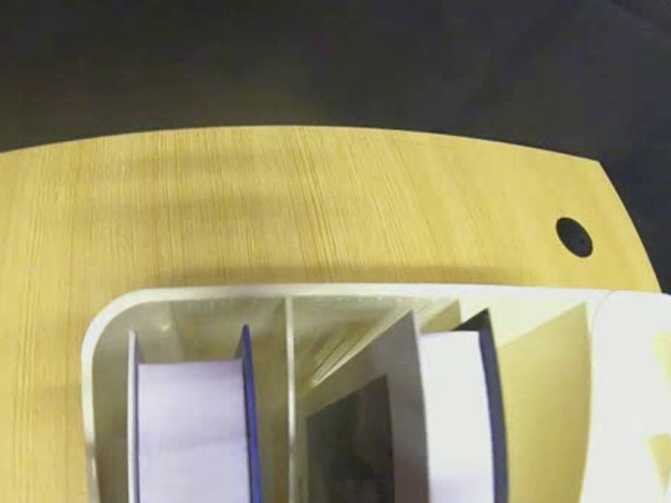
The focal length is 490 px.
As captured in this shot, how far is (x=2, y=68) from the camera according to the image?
30.1 cm

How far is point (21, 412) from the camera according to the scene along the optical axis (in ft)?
0.943

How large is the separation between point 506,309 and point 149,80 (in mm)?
346

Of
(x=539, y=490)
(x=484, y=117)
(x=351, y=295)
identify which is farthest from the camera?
(x=484, y=117)

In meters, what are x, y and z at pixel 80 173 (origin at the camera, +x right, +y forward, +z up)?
(-0.238, 0.417, 0.099)

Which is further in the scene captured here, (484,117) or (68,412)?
(484,117)

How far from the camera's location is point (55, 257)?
36.4 centimetres

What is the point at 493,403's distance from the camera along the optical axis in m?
0.144

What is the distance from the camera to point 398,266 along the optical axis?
0.437 metres

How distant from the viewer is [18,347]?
12.36 inches

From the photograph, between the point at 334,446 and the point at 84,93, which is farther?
the point at 84,93

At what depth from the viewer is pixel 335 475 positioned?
0.204 metres

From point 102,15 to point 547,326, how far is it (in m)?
0.375

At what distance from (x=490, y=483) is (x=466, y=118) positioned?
0.471 metres

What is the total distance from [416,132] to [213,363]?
480 millimetres

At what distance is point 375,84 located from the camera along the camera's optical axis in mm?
441

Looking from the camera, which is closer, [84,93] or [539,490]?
[539,490]

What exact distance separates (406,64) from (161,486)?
0.422m

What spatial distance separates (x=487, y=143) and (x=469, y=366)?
487 mm

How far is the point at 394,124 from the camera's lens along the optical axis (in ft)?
1.705

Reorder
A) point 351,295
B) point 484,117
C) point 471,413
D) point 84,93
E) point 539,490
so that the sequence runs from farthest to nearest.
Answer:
point 484,117, point 84,93, point 539,490, point 351,295, point 471,413

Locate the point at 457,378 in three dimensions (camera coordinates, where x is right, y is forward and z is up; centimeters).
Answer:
(4.1, 14.7, -4.3)

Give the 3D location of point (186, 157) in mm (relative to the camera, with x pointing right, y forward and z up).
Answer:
(-139, 451, 110)
